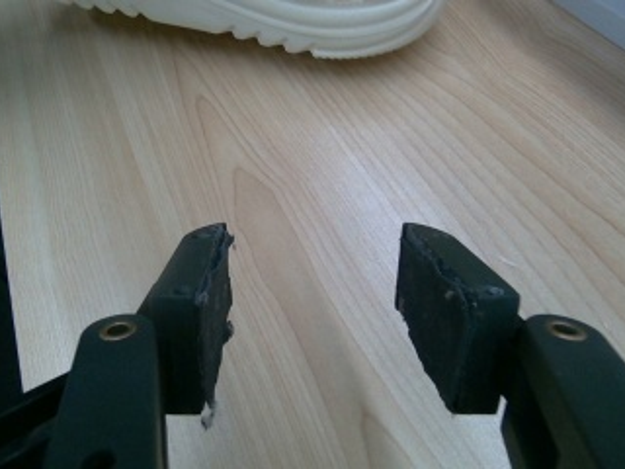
Please estimate how far the surface at 321,292 lies from the surface at 264,284. (in centimeters) Return JSON.
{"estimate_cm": 2.5}
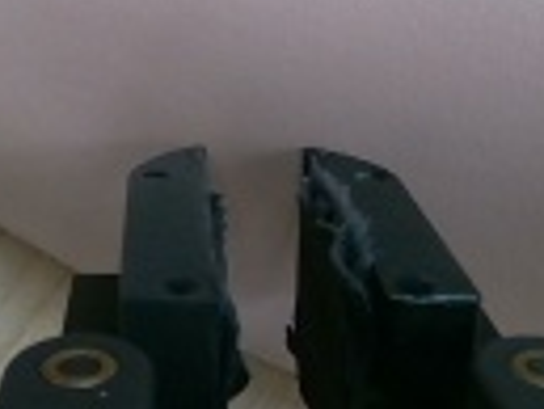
Please estimate how far the surface at 141,301 lies from the surface at 520,301. (in centimeters) Return JSON.
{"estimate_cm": 5.5}
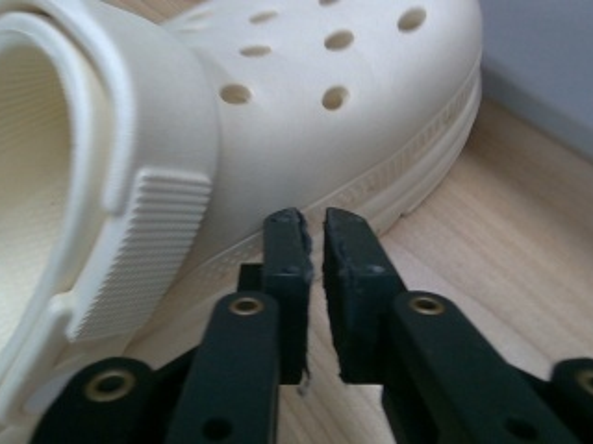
Please estimate how far the surface at 50,372 lies from the surface at 334,102. (in centimeters) Return JSON.
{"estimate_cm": 9.2}
